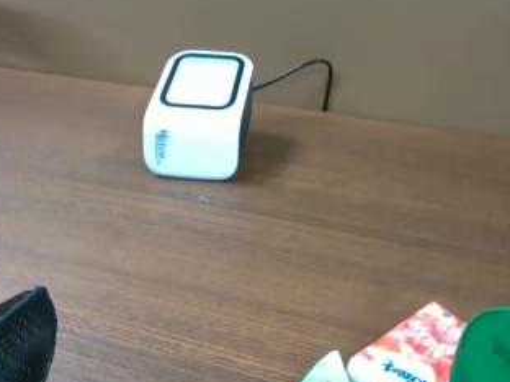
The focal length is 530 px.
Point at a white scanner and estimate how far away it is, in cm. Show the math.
Pixel: (196, 115)
Edge pixels: (147, 110), (248, 118)
Apparent span = √((248 − 147)² + (118 − 110)²) = 101 px
Actual span ≈ 9.1 cm
Distance = focal length × actual span ÷ apparent span = 530 × 9.1 ÷ 101 = 47.8 cm
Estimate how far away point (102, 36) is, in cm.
68.7
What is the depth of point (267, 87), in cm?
65.7
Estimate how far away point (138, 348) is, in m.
0.315
